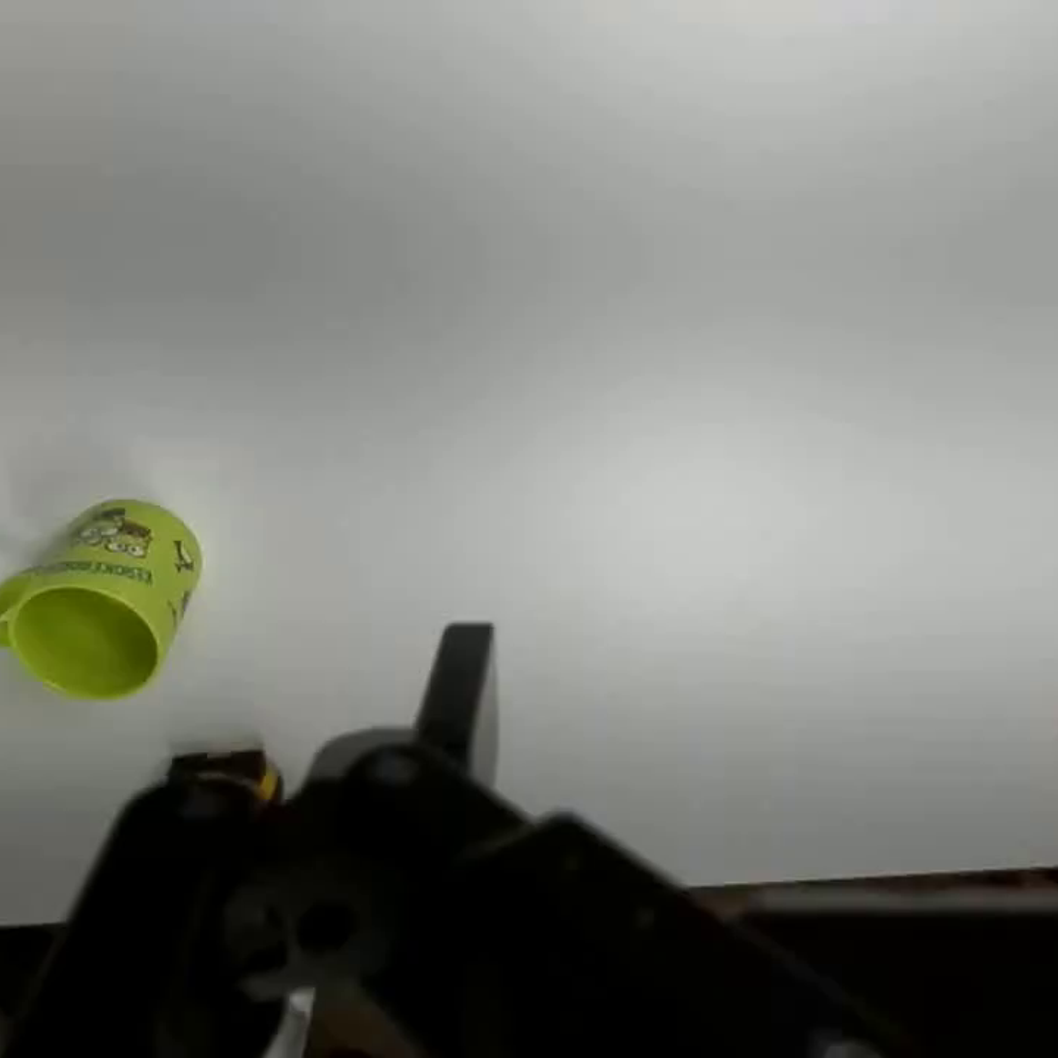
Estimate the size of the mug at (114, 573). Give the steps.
Real span ~ 12.5 cm
Endpoints: (37, 679), (163, 507)
Span in pixels = sqrt((163 - 37)**2 + (679 - 507)**2) = 213 px
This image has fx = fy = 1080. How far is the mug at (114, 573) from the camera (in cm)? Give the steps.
Distance = focal length * real span / span in pixels = 1080 * 12.5 / 213 = 63.4 cm
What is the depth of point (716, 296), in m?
0.63
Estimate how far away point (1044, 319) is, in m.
0.65
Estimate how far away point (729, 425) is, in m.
0.67
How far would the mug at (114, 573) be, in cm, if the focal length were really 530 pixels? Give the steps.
Distance = focal length * real span / span in pixels = 530 * 12.5 / 213 = 31.1 cm
